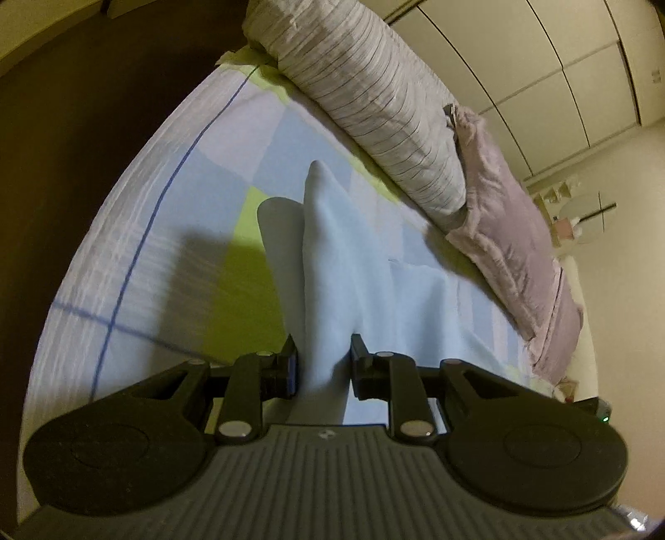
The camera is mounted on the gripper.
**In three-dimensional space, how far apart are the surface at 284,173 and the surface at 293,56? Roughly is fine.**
19 cm

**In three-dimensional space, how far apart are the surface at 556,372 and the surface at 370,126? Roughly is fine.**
159 cm

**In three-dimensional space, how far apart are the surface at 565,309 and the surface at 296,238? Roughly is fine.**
153 cm

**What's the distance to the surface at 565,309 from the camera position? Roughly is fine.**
115 cm

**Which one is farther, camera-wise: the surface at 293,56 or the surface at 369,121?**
The surface at 369,121

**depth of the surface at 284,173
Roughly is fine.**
33 cm

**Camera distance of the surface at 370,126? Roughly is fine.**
45 cm

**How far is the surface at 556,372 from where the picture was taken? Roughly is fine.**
124 cm

